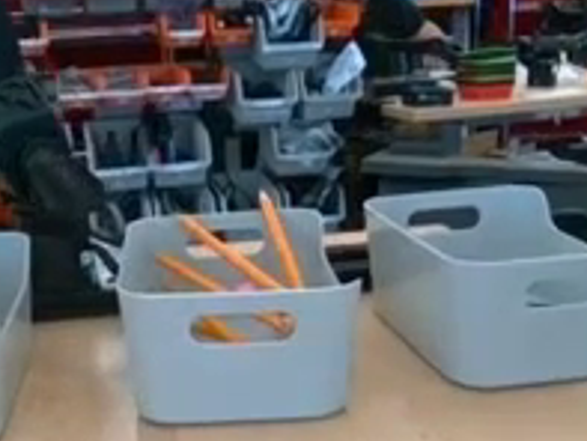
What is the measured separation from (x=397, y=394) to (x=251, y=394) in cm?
9.7

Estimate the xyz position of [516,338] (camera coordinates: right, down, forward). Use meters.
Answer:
(0.128, 0.070, 0.582)

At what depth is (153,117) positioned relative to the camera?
2.383 meters

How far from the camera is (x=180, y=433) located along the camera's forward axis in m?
0.533

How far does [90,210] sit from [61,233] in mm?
29

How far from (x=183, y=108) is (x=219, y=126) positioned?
114mm

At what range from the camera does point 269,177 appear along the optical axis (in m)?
2.428

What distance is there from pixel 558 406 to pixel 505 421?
4.0cm

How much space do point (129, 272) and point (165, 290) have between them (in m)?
0.046

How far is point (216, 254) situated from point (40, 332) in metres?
0.157

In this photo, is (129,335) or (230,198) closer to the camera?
(129,335)

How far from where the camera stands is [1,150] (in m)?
0.677

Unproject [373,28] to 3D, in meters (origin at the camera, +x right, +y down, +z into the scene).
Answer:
(0.190, -0.478, 2.570)

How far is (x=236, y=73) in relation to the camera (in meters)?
2.371

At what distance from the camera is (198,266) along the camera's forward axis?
66.1cm

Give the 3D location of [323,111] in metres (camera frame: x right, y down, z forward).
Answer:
(0.059, -0.250, 2.350)

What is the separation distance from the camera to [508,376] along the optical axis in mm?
588

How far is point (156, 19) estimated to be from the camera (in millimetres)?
2386

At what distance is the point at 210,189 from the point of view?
240.8 cm
